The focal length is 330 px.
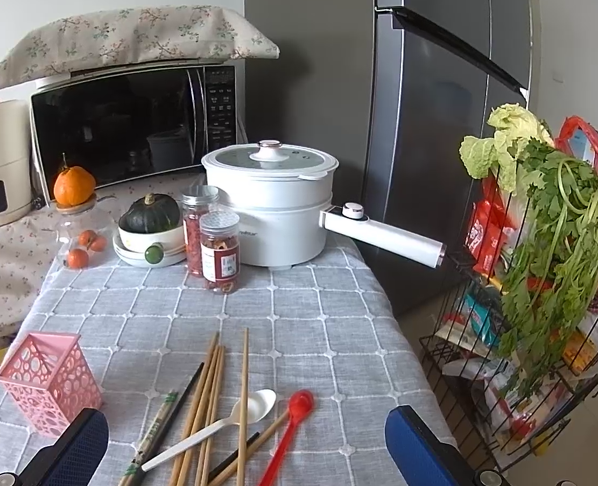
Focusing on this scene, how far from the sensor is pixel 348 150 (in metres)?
0.736

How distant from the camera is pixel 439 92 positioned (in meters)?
0.653

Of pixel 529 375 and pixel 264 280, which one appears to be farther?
pixel 264 280

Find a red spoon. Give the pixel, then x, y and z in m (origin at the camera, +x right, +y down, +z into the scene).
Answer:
[276,464], at (-0.015, 0.205, 0.261)

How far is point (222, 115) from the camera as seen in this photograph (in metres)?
0.715

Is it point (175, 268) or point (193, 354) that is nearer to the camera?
point (193, 354)

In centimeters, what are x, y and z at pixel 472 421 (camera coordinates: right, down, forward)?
(29.6, 26.6, 43.0)

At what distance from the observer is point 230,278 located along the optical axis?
0.498m

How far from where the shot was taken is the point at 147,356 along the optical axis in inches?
14.65

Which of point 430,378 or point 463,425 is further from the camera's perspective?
point 430,378

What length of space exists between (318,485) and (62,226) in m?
0.590

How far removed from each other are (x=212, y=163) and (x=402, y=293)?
2.081ft

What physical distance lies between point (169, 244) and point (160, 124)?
0.304m

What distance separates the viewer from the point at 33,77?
405 millimetres

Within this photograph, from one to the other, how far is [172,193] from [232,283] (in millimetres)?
374

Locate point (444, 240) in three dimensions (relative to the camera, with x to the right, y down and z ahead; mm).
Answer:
(434, -24, 926)

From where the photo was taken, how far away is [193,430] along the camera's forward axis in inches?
11.05

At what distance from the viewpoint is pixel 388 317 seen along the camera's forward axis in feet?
1.580
